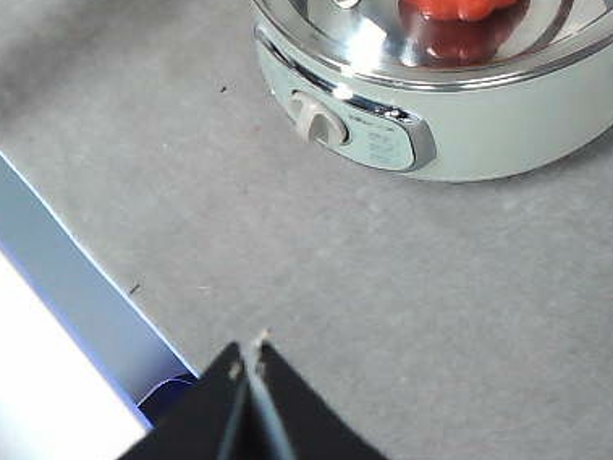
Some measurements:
<question>What's the distance from my viewpoint to pixel column 73, row 433?
[A] 0.31m
[B] 0.52m
[C] 0.86m
[D] 0.19m</question>
<answer>B</answer>
<question>I wonder if the pot at column 495, row 132 is further away from the camera than pixel column 2, row 436.
[A] No
[B] Yes</question>
<answer>A</answer>
<question>Out of the tabletop at column 206, row 46 and pixel column 283, row 80, which one is the farther away?
[A] pixel column 283, row 80
[B] the tabletop at column 206, row 46</question>
<answer>B</answer>
<question>the camera and pixel column 605, row 425 less than 0.59m apart?
[A] Yes
[B] No</question>
<answer>A</answer>
<question>Does the camera see pixel column 282, row 225 from a shorter distance than pixel column 10, row 305?
[A] Yes
[B] No</question>
<answer>A</answer>
<question>Let me know the depth of pixel column 16, row 41.
[A] 0.57m
[B] 0.39m</question>
<answer>A</answer>
<question>Distance between pixel column 10, row 305 and the tabletop at column 206, row 46 please
[A] 0.35m
[B] 0.25m</question>
<answer>B</answer>
<question>What's the distance between the pot at column 495, row 132 and pixel column 73, row 433?
[A] 0.71m
[B] 0.36m</question>
<answer>B</answer>
